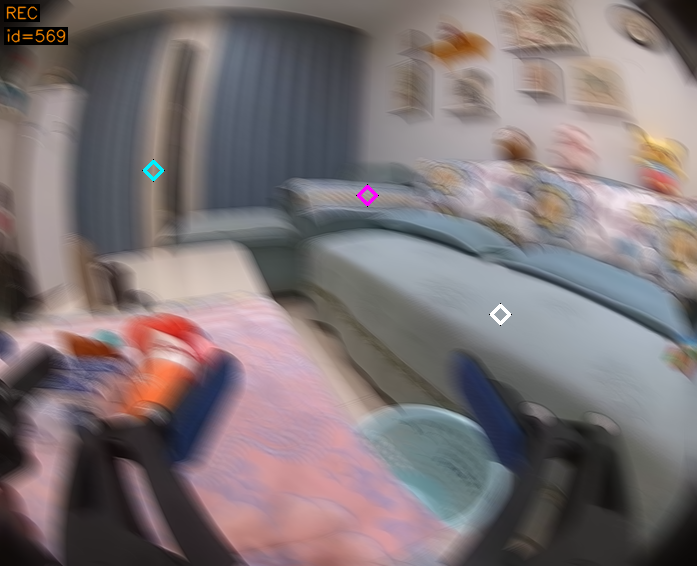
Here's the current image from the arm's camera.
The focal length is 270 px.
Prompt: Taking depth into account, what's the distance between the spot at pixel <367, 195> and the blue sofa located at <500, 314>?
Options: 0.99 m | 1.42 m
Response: 0.99 m

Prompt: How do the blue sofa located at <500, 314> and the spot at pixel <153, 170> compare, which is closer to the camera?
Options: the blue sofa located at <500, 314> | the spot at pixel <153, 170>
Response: the blue sofa located at <500, 314>

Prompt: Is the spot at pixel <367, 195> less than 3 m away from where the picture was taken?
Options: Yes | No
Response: Yes

